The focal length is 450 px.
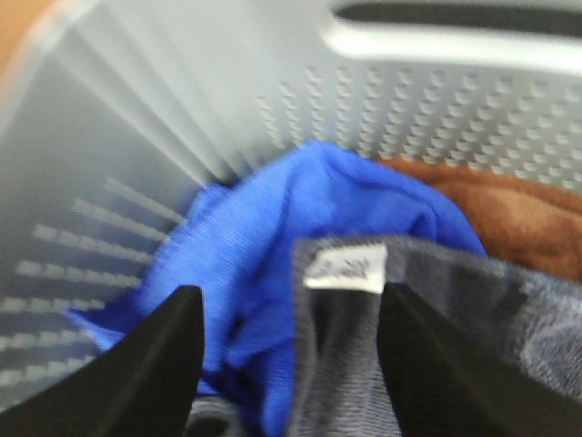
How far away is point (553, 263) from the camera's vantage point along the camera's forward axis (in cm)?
18.9

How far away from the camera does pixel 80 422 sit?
0.200 feet

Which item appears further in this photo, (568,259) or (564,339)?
(568,259)

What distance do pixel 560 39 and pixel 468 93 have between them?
2.9 cm

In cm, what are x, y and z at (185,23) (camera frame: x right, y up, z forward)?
(-2.9, 4.9, 12.5)

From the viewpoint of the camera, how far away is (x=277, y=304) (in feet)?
0.545

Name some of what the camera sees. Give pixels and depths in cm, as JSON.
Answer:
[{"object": "towel", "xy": [491, 314], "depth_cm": 15.2}, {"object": "royal-blue cloth", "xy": [274, 228], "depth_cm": 18.3}, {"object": "basket wall", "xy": [165, 100], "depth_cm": 15.2}, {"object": "brown cloth", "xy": [518, 213], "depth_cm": 19.2}]

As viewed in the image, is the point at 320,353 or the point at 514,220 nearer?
the point at 320,353

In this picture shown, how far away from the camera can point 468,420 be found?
0.068 metres

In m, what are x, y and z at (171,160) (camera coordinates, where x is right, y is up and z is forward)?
(-0.047, 0.015, 0.179)

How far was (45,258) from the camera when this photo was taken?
0.129 m

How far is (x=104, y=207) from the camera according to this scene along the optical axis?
14.7 cm

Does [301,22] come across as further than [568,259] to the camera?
No

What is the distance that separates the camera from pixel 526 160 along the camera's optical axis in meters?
0.183

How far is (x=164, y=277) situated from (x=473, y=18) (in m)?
0.137

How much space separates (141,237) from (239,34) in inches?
3.35

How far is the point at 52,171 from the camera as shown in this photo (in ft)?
0.402
